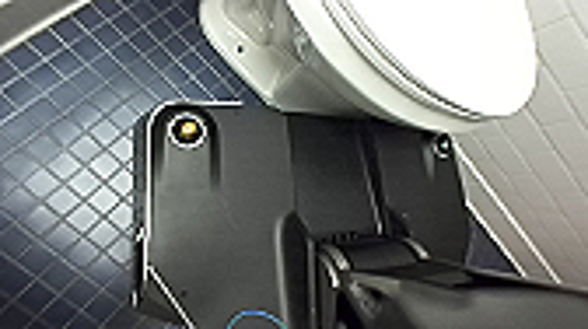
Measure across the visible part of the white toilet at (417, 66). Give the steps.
True span ≈ 62.6 cm
Endpoints: (232, 66), (533, 66)
Span in the image = 533 - 232 = 301 px
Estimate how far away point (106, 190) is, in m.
0.674
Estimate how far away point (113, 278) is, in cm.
65.9
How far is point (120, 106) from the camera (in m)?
0.707
